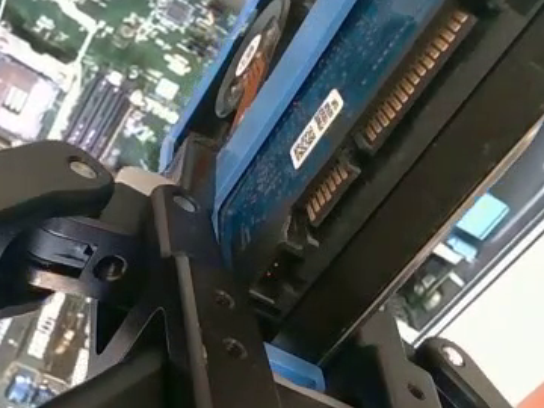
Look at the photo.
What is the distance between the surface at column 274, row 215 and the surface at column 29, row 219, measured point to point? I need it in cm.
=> about 4.4 cm
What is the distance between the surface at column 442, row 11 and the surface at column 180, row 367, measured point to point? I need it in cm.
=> about 6.5 cm
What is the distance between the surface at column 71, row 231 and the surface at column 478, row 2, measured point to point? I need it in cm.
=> about 7.4 cm
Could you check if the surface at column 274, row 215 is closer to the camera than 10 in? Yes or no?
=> yes
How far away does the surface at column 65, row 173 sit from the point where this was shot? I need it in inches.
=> about 3.9 in
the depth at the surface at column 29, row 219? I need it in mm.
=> about 90 mm
